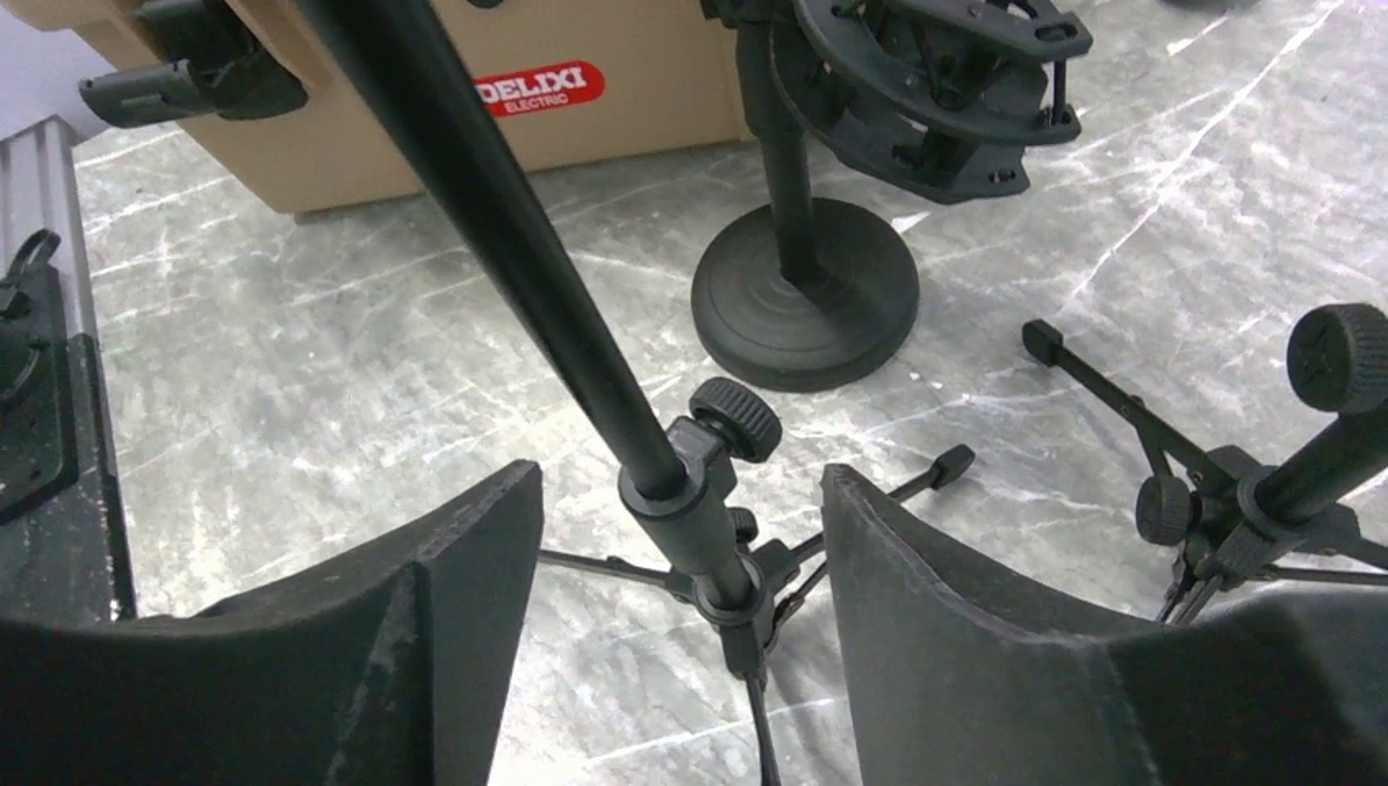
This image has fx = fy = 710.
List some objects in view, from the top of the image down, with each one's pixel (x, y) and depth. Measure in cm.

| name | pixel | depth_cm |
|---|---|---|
| brown cardboard box | [568, 82] | 36.8 |
| black round base stand | [837, 325] | 32.6 |
| black tripod stand | [676, 482] | 14.0 |
| black tripod stand | [1230, 516] | 20.6 |

